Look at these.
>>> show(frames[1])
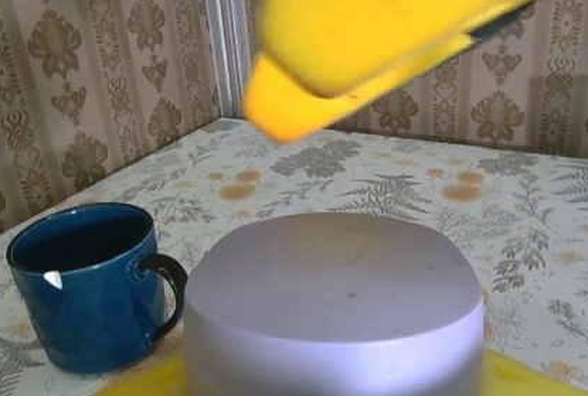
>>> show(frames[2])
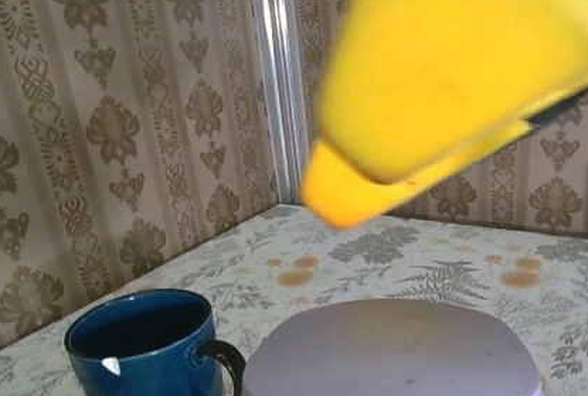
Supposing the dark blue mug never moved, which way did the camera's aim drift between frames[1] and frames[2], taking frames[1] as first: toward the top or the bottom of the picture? the top
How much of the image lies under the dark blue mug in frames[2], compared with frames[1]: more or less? less
